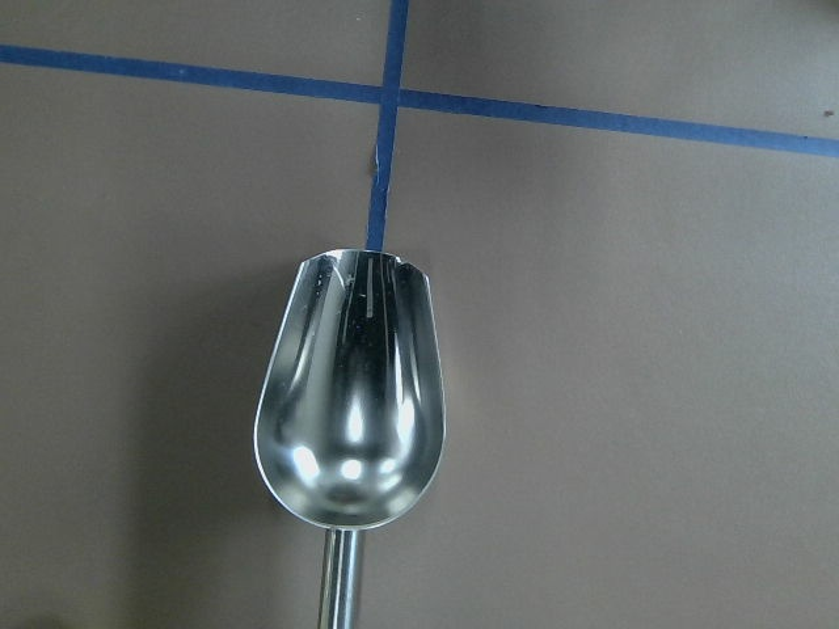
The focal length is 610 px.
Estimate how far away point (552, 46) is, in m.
0.351
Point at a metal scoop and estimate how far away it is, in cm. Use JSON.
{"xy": [350, 416], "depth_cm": 32.0}
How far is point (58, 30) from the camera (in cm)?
33.9
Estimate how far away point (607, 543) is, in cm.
35.9
